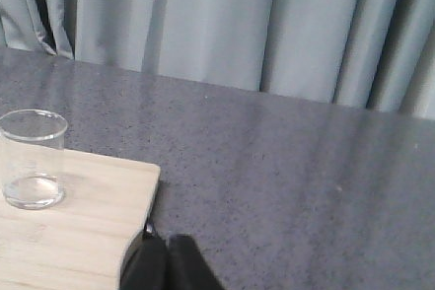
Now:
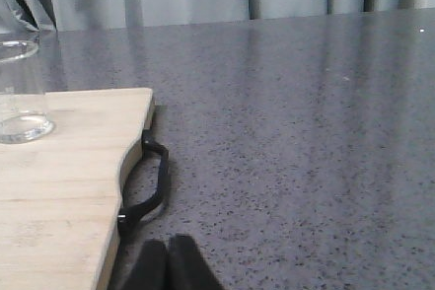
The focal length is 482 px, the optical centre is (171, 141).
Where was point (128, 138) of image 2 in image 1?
[133, 227]
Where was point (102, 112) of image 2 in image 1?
[110, 186]
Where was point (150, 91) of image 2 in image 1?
[158, 169]
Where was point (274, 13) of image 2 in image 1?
[284, 90]
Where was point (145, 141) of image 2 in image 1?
[146, 230]
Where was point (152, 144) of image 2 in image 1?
[152, 234]
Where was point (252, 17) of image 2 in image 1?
[261, 88]
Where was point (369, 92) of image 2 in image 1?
[358, 211]
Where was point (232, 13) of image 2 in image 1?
[244, 81]
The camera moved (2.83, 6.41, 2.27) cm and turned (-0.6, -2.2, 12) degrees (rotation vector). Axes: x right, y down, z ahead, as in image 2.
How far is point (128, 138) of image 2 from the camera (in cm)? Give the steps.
In image 1: (133, 227)
Lens distortion: small
Corrected for the turn = (133, 227) rotated by (0.6, 2.2, -12) degrees = (170, 226)
Disparity in y = 226 - 138 = 88 px
Pixels from centre = 226 - 141 = 85 px
Depth = (focal length * move down - pixels from centre * move ahead) / disparity = (482 * 6.41 - 85 * 2.27) / 88 = (3089.62 - 192.95) / 88 = 2896.67 / 88 = 32.9 cm
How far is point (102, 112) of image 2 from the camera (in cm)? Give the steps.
In image 1: (110, 186)
Lens distortion: small
Corrected for the turn = (110, 186) rotated by (0.6, 2.2, -12) degrees = (139, 191)
Disparity in y = 191 - 112 = 79 px
Pixels from centre = 191 - 141 = 50 px
Depth = (focal length * move down - pixels from centre * move ahead) / disparity = (482 * 6.41 - 50 * 2.27) / 79 = (3089.62 - 113.5) / 79 = 2976.12 / 79 = 37.7 cm
